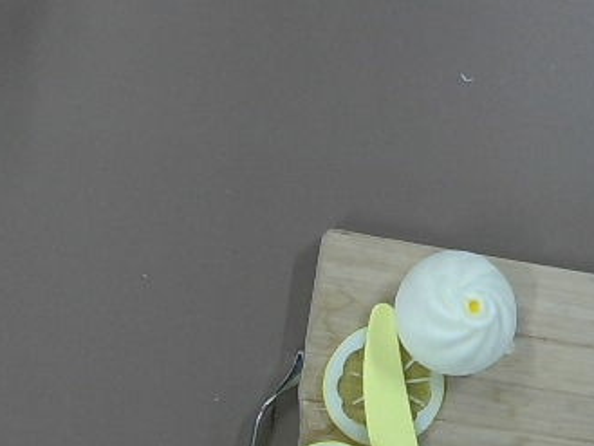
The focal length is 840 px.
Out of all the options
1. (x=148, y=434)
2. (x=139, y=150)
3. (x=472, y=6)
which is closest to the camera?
(x=148, y=434)

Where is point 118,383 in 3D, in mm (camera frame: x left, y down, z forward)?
(85, 77, 412)

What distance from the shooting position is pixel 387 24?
46.2 centimetres

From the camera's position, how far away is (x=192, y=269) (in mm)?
426

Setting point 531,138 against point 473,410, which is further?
point 531,138

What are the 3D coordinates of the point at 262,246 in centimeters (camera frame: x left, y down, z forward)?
(1.7, 1.2, 43.1)

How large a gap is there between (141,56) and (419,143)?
0.152 meters

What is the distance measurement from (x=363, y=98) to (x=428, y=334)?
14.0cm

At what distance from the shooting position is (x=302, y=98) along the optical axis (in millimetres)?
449

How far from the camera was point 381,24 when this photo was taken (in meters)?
0.461

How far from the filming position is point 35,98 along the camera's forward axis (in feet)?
1.435

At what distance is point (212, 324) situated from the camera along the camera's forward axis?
0.421m

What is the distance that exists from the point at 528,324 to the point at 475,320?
0.057m

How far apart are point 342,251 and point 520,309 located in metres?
0.097

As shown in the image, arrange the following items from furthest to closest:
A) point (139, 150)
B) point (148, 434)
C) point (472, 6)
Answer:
point (472, 6) > point (139, 150) > point (148, 434)

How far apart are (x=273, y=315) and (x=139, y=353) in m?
0.066

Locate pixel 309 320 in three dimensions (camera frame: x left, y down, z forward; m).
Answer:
(-0.006, 0.048, 0.415)

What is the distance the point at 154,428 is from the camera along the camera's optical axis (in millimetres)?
409

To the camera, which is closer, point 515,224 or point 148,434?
point 148,434

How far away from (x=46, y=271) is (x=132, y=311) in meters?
0.045

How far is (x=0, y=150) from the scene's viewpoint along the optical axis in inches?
16.96

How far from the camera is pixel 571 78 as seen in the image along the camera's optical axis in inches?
18.27
